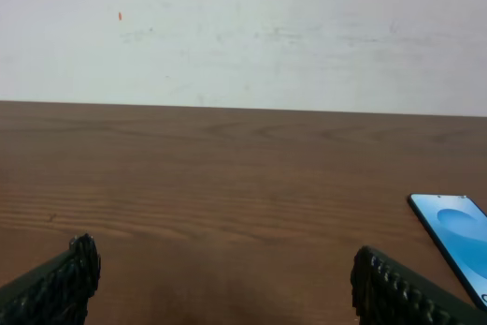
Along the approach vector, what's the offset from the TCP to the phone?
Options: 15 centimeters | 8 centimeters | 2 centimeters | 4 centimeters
15 centimeters
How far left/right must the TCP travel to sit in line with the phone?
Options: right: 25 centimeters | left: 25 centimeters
right: 25 centimeters
